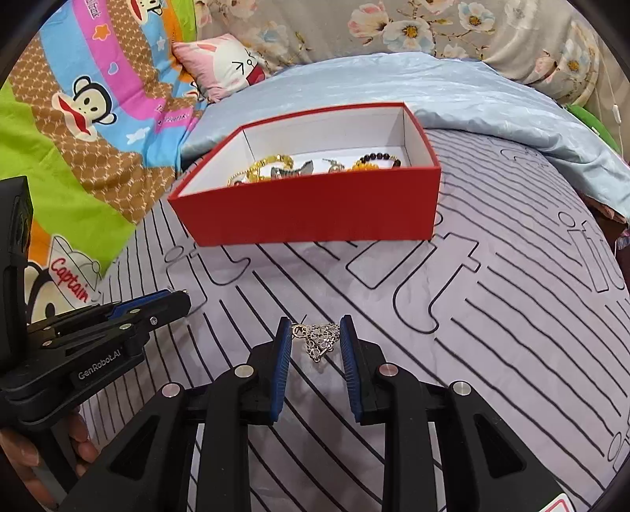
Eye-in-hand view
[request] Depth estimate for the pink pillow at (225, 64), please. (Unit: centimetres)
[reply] 65.8 cm
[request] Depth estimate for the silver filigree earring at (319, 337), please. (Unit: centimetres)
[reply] 14.7 cm
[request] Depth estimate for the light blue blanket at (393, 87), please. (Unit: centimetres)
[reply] 40.9 cm
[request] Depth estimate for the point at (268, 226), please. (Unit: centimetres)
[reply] 20.0 cm
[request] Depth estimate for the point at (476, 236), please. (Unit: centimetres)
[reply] 17.4 cm
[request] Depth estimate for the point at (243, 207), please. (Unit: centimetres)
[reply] 18.6 cm
